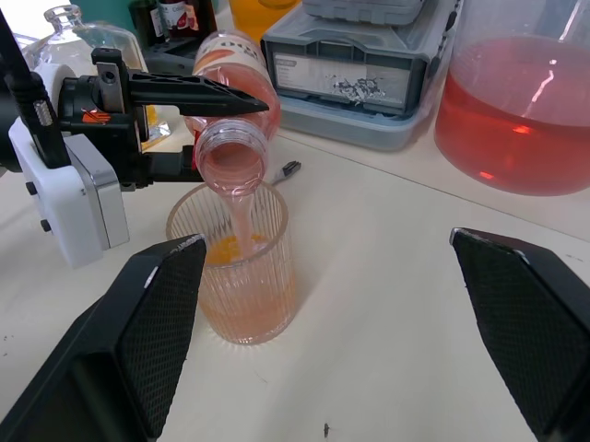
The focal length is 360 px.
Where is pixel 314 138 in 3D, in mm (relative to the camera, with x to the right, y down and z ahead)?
(21, -88, 396)

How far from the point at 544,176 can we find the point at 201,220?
284 millimetres

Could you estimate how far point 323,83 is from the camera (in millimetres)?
365

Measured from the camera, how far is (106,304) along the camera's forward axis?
63 millimetres

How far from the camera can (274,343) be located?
0.25 metres

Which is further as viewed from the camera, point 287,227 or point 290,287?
point 290,287

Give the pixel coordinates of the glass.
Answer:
(241, 277)

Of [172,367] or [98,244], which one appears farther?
[98,244]

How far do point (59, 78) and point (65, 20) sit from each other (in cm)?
19.5

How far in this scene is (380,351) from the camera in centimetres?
24.1

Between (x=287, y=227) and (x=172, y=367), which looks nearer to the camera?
(x=172, y=367)

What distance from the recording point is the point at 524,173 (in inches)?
12.09

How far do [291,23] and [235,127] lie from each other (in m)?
0.25

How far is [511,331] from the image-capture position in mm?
76

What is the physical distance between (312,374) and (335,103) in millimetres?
266

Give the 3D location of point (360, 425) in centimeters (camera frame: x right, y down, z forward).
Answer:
(3.8, 12.2, 21.1)

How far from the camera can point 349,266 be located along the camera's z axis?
0.942 ft

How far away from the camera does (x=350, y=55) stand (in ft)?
1.10
